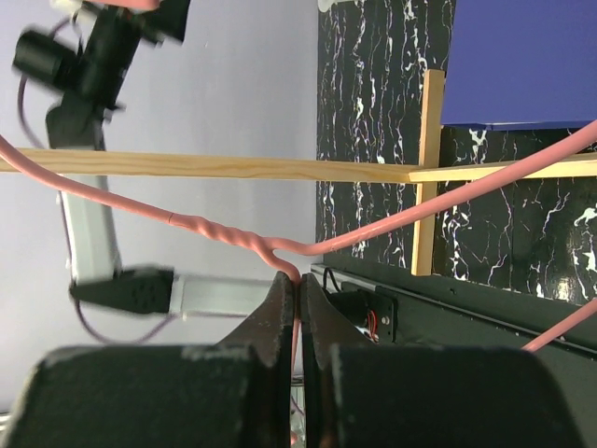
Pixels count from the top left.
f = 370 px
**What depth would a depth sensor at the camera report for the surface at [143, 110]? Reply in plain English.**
It's about 83.5cm away.

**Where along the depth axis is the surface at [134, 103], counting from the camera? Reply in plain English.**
It's 82.9cm away.

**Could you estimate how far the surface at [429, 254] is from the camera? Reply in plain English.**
Roughly 49.8cm.

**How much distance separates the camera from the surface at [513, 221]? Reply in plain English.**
It's 37.6cm away.

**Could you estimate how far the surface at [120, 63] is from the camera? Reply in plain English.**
Maybe 50.6cm.

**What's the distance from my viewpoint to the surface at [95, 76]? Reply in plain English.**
The surface at [95, 76] sits about 49.3cm away.

